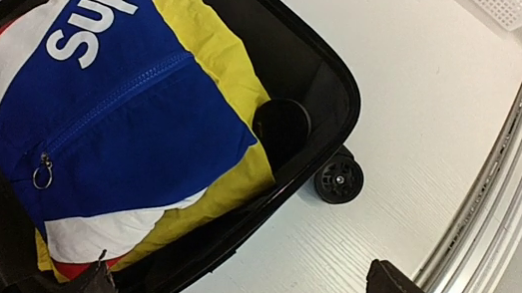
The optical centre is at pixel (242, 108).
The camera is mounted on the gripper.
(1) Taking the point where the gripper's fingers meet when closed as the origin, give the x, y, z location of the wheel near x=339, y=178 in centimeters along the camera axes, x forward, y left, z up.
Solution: (27.4, -10.9, -2.6)
